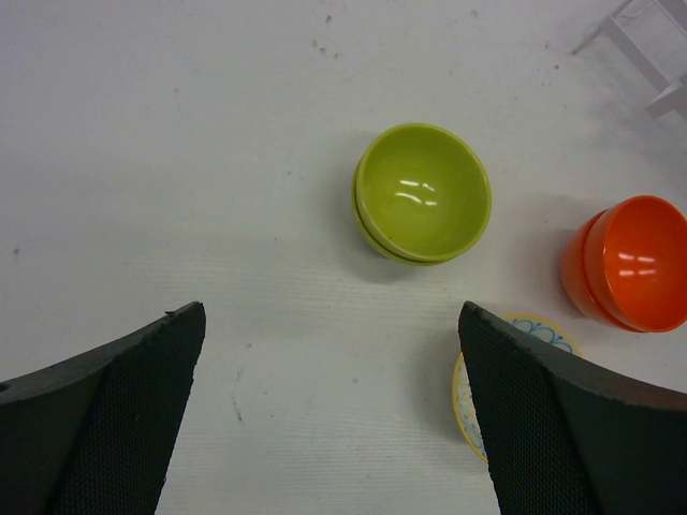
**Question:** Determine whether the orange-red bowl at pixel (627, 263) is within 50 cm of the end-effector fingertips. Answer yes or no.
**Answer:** Yes.

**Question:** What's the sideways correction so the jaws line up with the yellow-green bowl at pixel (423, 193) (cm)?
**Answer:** 7.5 right

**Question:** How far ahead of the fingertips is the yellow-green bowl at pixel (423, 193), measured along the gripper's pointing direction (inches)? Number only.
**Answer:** 8.4

